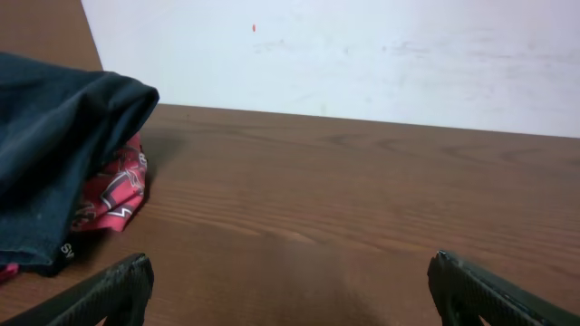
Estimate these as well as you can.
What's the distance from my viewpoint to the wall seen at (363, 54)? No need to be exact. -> 55 cm
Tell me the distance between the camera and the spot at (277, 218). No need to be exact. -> 35 cm
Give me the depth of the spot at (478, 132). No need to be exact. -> 57 cm
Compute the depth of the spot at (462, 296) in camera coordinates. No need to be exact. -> 8 cm
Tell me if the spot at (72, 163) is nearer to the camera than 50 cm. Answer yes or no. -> Yes
